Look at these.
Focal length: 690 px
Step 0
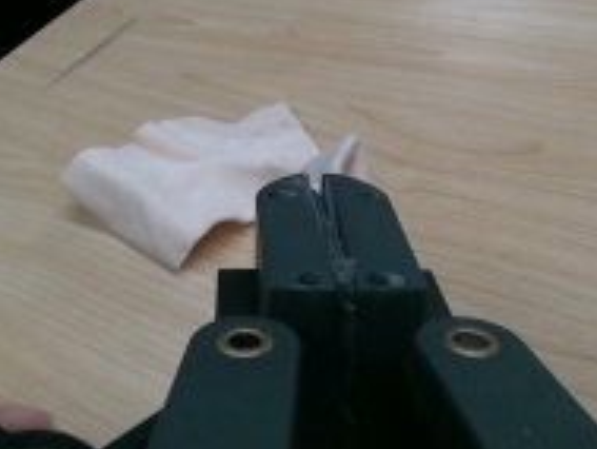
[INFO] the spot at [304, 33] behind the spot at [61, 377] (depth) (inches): 5.8
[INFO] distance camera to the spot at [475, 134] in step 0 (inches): 12.8
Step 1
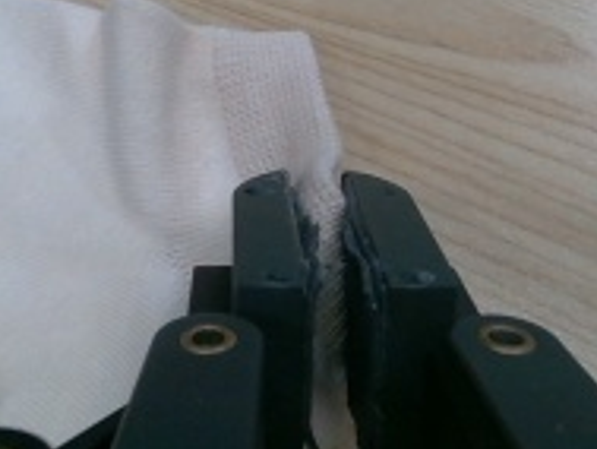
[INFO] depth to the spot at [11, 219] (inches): 3.8
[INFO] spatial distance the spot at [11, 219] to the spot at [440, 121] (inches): 3.0
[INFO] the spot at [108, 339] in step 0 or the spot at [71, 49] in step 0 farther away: spot at [71, 49] in step 0
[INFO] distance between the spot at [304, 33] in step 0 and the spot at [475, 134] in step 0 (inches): 5.7
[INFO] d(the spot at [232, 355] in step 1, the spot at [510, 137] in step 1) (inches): 3.1
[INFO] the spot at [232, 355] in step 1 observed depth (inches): 2.6
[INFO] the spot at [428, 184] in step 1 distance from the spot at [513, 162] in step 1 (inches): 0.6
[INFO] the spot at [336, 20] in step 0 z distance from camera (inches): 16.7
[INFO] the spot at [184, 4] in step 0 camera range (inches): 19.0
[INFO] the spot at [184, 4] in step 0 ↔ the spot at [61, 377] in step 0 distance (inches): 12.0
